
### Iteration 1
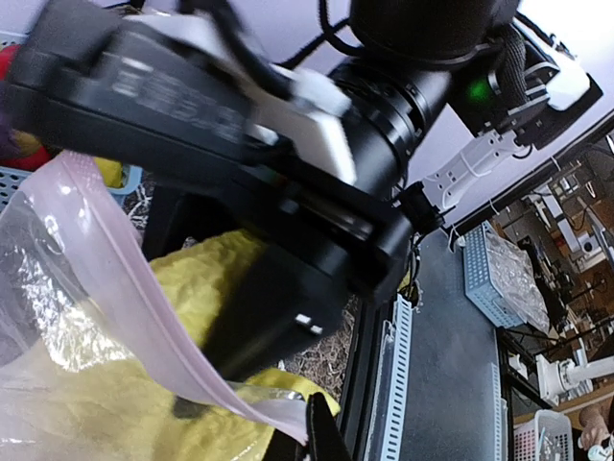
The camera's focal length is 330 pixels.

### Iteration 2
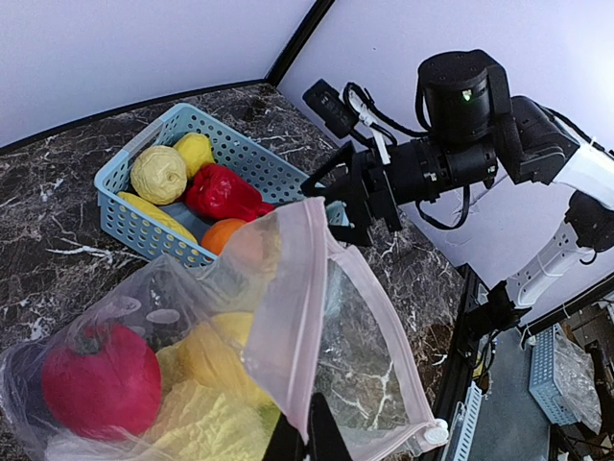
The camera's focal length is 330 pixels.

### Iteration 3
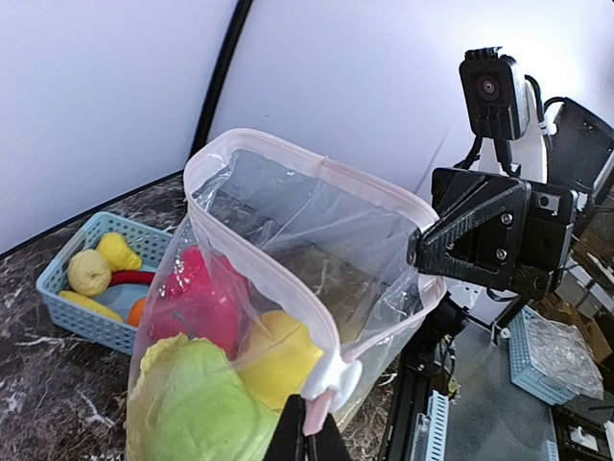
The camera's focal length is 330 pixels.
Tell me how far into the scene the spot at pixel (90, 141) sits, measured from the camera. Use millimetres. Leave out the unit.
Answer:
553
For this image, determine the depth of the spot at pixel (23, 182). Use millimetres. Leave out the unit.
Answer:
437
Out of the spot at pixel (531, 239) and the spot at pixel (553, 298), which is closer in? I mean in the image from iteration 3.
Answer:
spot at pixel (531, 239)
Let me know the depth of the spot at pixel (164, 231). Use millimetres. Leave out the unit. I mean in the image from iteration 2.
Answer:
307
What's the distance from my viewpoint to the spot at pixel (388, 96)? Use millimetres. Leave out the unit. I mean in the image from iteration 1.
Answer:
127
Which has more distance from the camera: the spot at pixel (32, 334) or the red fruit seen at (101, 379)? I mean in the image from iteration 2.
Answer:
spot at pixel (32, 334)
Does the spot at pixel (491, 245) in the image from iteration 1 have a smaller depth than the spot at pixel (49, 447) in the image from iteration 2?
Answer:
No.
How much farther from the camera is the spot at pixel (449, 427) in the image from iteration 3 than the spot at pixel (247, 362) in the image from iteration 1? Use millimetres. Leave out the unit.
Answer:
394
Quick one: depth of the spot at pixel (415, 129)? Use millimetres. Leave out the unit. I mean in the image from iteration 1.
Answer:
139
